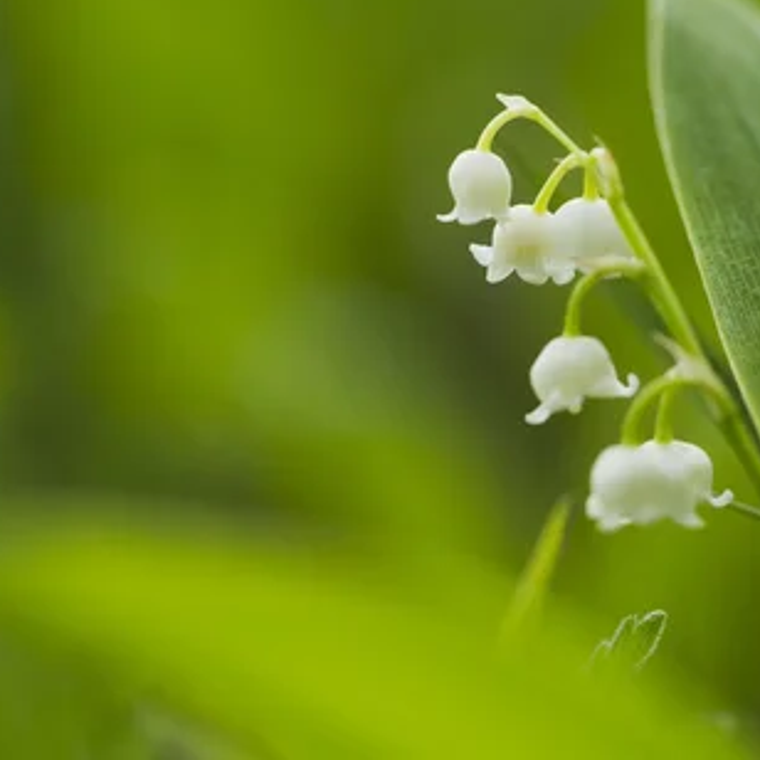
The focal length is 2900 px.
The spot at pixel x=741, y=255 and the flower cluster at x=581, y=356 sit about 29 mm from each other.
In this image, the spot at pixel x=741, y=255 is behind the spot at pixel x=55, y=558 by roughly 28 mm.
Out of the spot at pixel x=173, y=558 and the curved flower stem at x=697, y=351, the one further from the camera is the curved flower stem at x=697, y=351.
Relative to the camera, the flower cluster sits at a depth of 232 mm.
Relative to the camera, the spot at pixel x=743, y=245 sits at a depth of 207 mm.
Measured in 3D, the distance from the spot at pixel x=55, y=558 to the curved flower stem at x=697, y=351 is 60 mm.
